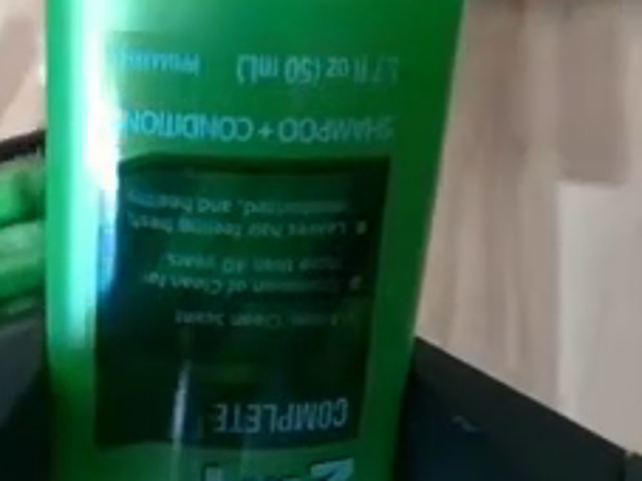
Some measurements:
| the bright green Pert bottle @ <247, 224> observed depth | 7.9 centimeters. |
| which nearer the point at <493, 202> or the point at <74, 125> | The point at <74, 125>. |
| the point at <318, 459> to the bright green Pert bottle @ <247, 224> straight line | 2.5 centimeters. |
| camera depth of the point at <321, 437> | 8.8 centimeters. |
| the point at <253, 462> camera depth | 8.6 centimeters. |
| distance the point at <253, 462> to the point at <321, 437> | 0.7 centimeters. |
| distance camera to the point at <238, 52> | 7.5 centimeters. |
